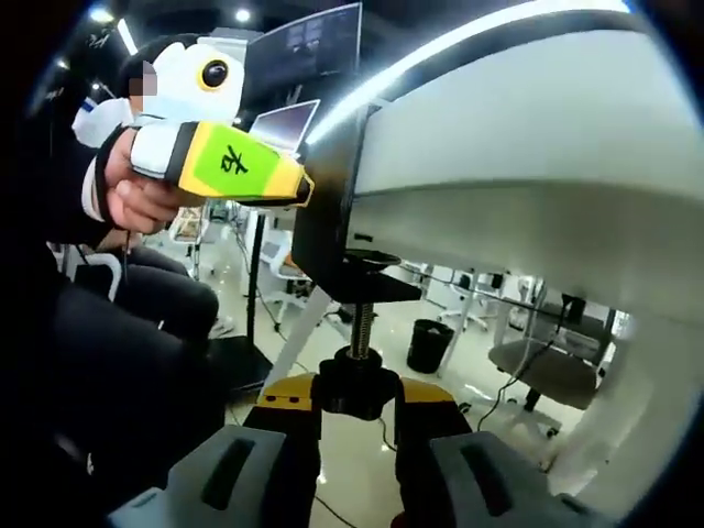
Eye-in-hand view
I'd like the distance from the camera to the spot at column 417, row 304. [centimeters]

Roughly 303.9 centimeters.

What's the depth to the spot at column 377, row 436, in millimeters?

715 millimeters.

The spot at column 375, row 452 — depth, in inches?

Estimated at 24.5 inches.

